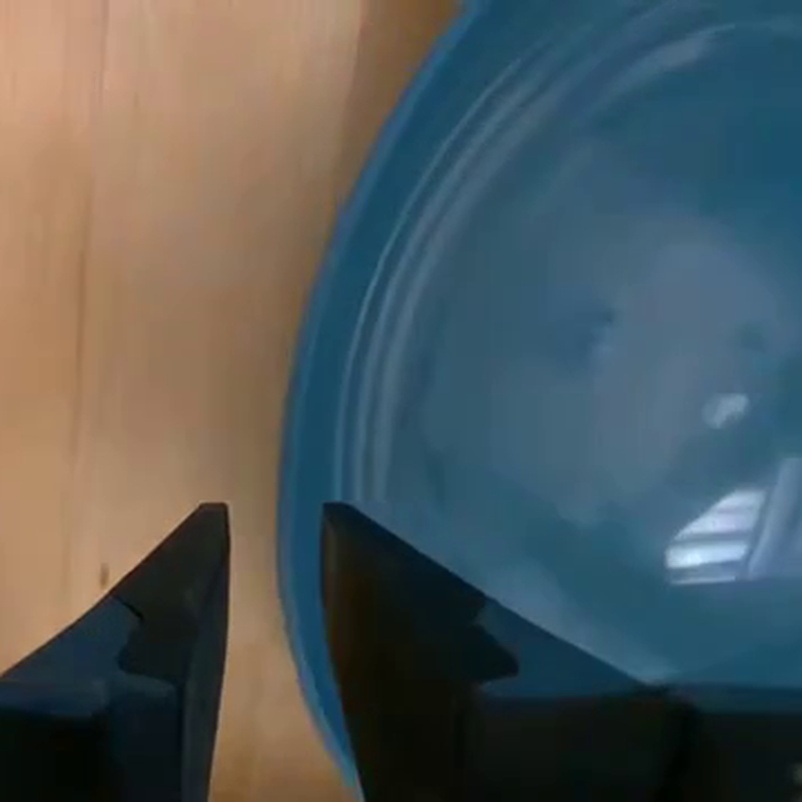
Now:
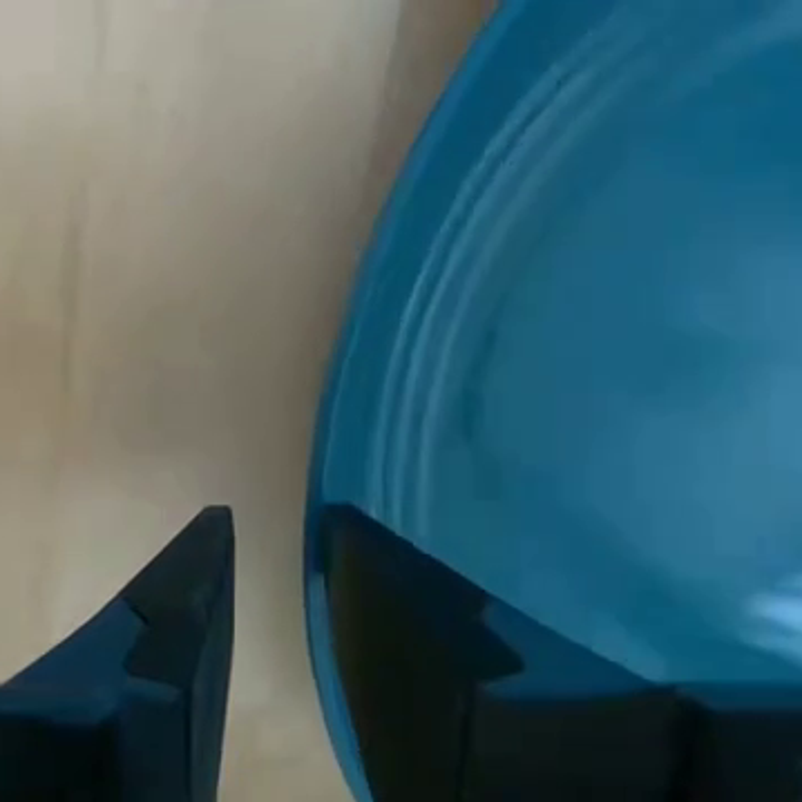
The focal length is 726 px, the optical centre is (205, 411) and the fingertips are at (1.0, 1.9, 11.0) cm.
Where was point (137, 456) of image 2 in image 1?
[138, 439]
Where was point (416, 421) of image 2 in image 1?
[371, 422]
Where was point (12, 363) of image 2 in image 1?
[33, 354]
